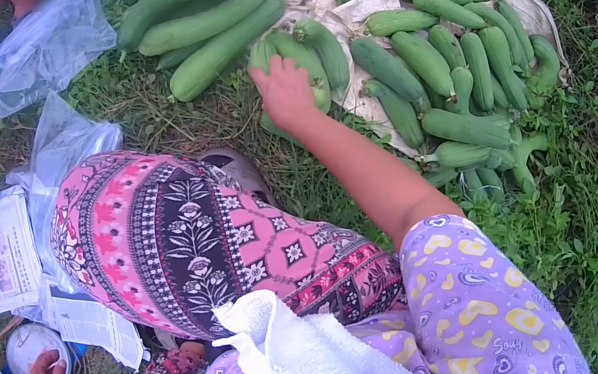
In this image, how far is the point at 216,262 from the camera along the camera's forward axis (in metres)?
0.210

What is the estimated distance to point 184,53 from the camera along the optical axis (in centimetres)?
54.3

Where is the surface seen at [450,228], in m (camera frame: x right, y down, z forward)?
(0.135, 0.035, 0.253)

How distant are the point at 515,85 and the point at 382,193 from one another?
48.7cm

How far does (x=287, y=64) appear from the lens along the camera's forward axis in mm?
474

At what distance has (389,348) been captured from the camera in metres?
0.187

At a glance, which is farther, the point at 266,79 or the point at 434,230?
the point at 266,79

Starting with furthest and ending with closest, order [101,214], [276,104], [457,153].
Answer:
[457,153], [276,104], [101,214]

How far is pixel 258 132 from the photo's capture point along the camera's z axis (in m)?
0.615

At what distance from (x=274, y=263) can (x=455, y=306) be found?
14.1 centimetres

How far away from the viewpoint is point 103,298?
0.589 feet

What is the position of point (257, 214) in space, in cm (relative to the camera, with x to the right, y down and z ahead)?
(-3.5, 2.3, 26.0)

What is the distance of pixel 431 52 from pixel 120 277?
0.594m

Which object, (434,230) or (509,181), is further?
(509,181)

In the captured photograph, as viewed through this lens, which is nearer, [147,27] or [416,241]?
[416,241]

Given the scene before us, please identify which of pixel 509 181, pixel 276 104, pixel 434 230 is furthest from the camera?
pixel 509 181

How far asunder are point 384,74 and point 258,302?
47.1 centimetres

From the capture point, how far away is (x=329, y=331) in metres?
0.194

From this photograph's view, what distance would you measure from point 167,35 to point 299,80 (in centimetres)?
25.8

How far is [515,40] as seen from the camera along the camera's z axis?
51.5 centimetres

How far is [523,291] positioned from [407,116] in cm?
47.0

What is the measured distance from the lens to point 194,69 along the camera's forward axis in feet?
1.741

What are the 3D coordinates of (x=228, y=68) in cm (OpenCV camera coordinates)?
(-13.9, -24.0, 58.8)
